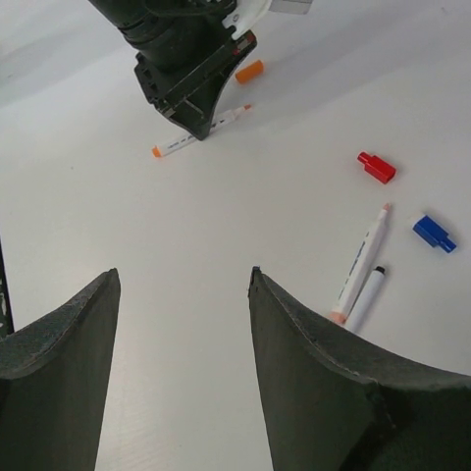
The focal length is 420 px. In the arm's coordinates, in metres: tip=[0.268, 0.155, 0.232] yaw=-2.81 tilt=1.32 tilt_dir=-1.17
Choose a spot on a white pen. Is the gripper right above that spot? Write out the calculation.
White pen: at (367, 249)
Going straight down, the gripper lands at: (255, 362)
Offset right in the picture ≈ 0.098 m
Offset up in the picture ≈ 0.085 m
Picture right, in the arm's axes = (cos(yaw), sin(yaw)) = (cos(-2.81), sin(-2.81)) = (-0.946, -0.326)
Picture up, in the arm's axes = (-sin(yaw), cos(yaw)) = (0.326, -0.946)
Move = offset right × picture right + offset up × picture up = 0.098 × (-0.946, -0.326) + 0.085 × (0.326, -0.946) = (-0.065, -0.112) m
New position = tip + move = (0.268, 0.155) + (-0.065, -0.112) = (0.203, 0.043) m
Length of the move = √((-0.065)² + (-0.112)²) = 0.129 m
Lined up (within 0.02 m)? 0.129 ≥ 0.02, so no
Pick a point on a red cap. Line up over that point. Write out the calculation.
Red cap: at (379, 169)
Going straight down, the gripper lands at: (255, 362)
Offset right in the picture ≈ 0.120 m
Offset up in the picture ≈ 0.157 m
Picture right, in the arm's axes = (cos(yaw), sin(yaw)) = (cos(-2.81), sin(-2.81)) = (-0.946, -0.326)
Picture up, in the arm's axes = (-sin(yaw), cos(yaw)) = (0.326, -0.946)
Move = offset right × picture right + offset up × picture up = 0.120 × (-0.946, -0.326) + 0.157 × (0.326, -0.946) = (-0.062, -0.188) m
New position = tip + move = (0.268, 0.155) + (-0.062, -0.188) = (0.206, -0.033) m
Length of the move = √((-0.062)² + (-0.188)²) = 0.198 m
Lined up before moving (within 0.02 m)? 0.198 ≥ 0.02, so no
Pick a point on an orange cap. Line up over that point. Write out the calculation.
Orange cap: at (252, 71)
Going straight down, the gripper lands at: (255, 362)
Offset right in the picture ≈ 0.017 m
Offset up in the picture ≈ 0.300 m
Picture right, in the arm's axes = (cos(yaw), sin(yaw)) = (cos(-2.81), sin(-2.81)) = (-0.946, -0.326)
Picture up, in the arm's axes = (-sin(yaw), cos(yaw)) = (0.326, -0.946)
Move = offset right × picture right + offset up × picture up = 0.017 × (-0.946, -0.326) + 0.300 × (0.326, -0.946) = (0.082, -0.289) m
New position = tip + move = (0.268, 0.155) + (0.082, -0.289) = (0.350, -0.134) m
Length of the move = √(0.082² + (-0.289)²) = 0.300 m
Lined up before moving (within 0.02 m)? 0.300 ≥ 0.02, so no
